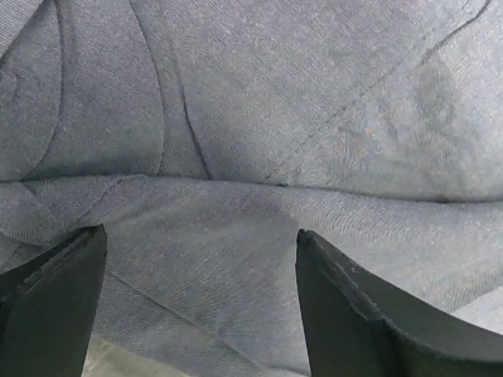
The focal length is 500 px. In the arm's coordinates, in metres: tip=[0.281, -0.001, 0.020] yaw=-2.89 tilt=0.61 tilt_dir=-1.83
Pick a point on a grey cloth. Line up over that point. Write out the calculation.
Grey cloth: at (209, 66)
Going straight down, the gripper lands at: (192, 229)
Gap right in the picture ≈ 0.005 m
Gap up in the picture ≈ 0.050 m
Picture right, in the arm's axes = (cos(yaw), sin(yaw)) = (cos(-2.89), sin(-2.89)) = (-0.969, -0.249)
Picture up, in the arm's axes = (-sin(yaw), cos(yaw)) = (0.249, -0.969)
Move = gap right × picture right + gap up × picture up = 0.005 × (-0.969, -0.249) + 0.050 × (0.249, -0.969) = (0.008, -0.050) m
Goal = tip + move = (0.281, -0.001) + (0.008, -0.050) = (0.289, -0.051) m
Distance to move = √(0.008² + (-0.050)²) = 0.051 m
Already lined up (within 0.02 m)? 0.051 ≥ 0.02, so no
